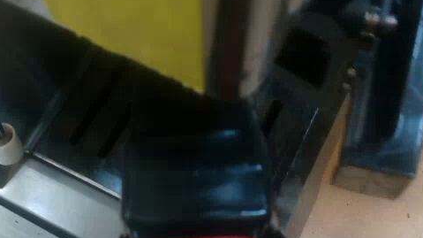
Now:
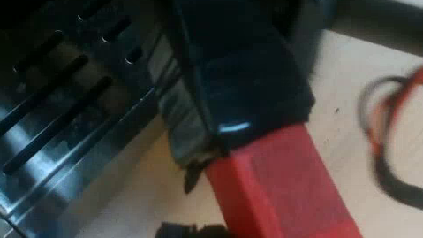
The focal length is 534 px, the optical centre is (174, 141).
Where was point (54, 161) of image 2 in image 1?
hidden
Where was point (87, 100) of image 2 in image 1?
[267, 127]
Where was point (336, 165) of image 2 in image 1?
out of view
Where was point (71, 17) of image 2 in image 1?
hidden
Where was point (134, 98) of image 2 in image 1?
[309, 112]
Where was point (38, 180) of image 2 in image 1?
hidden
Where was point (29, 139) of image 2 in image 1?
hidden
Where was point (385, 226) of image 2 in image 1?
out of view
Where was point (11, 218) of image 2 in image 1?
out of view
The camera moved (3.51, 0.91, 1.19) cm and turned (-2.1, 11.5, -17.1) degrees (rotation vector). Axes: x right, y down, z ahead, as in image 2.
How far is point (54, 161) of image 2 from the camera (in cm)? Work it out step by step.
Same point in image 1: hidden, so can't triangulate
Estimated depth ≈ 23.7 cm
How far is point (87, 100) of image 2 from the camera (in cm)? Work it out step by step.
Same point in image 1: (267, 127)
Lens distortion: small
With the camera's turn undone = (267, 127) rotated by (2.1, -11.5, 17.1) degrees = (163, 120)
Shift in x = 163 - 87 = 76 px
Pixels from centre = 163 - 174 = -11 px
Depth = (focal length * move right - pixels from centre * move ahead) / shift = (534 * 3.51 - (-11) * 1.19) / 76 = (1874.34 - (-13.09)) / 76 = 1887.43 / 76 = 24.8 cm
